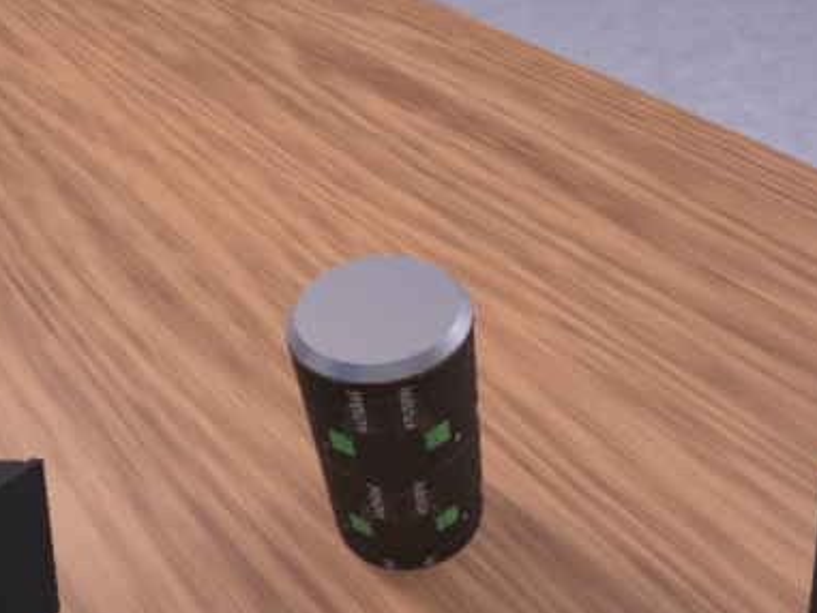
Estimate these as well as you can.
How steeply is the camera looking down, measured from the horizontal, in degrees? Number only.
40
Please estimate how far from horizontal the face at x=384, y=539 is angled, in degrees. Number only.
90
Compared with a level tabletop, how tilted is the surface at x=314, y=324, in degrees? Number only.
0
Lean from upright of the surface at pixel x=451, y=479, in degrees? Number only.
0
